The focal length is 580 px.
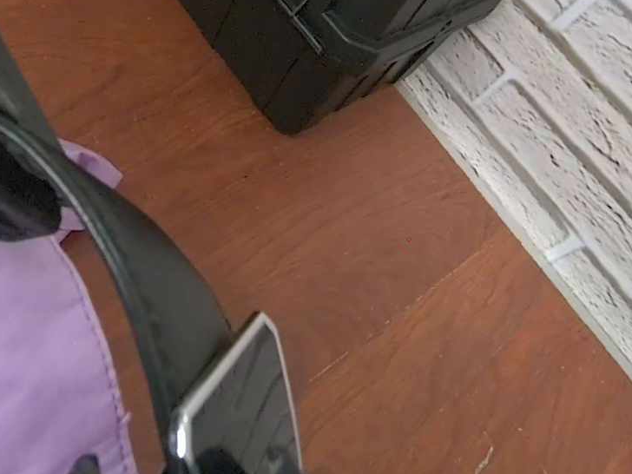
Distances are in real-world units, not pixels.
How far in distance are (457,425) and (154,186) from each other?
251 millimetres

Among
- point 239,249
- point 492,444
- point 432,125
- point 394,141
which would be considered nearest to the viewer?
point 239,249

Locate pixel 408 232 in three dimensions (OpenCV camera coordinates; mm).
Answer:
(67, -6, 493)

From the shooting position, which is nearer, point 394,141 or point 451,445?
point 451,445

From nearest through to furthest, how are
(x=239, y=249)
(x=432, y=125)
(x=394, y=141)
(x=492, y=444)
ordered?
1. (x=239, y=249)
2. (x=492, y=444)
3. (x=394, y=141)
4. (x=432, y=125)

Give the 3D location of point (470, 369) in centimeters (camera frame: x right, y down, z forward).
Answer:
(10.2, 8.4, 46.4)

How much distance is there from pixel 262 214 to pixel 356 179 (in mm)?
100

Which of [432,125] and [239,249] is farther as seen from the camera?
[432,125]

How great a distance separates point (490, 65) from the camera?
0.54 m

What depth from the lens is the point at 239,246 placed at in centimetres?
40.3

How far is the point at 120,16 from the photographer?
0.43 meters

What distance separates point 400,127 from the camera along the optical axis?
0.55 m

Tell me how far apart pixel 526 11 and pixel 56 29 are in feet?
1.22

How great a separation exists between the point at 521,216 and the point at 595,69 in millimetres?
140

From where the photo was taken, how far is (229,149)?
1.426 feet

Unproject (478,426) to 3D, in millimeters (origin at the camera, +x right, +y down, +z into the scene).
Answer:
(102, 115, 445)

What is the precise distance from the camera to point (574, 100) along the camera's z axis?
0.51 metres

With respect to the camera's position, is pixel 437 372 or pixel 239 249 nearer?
pixel 239 249

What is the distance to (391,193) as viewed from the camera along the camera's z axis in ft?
1.65

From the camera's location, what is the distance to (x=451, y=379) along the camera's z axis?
1.477 ft

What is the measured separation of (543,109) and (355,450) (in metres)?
0.31

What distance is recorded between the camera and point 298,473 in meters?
0.09

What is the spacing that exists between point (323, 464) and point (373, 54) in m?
0.24
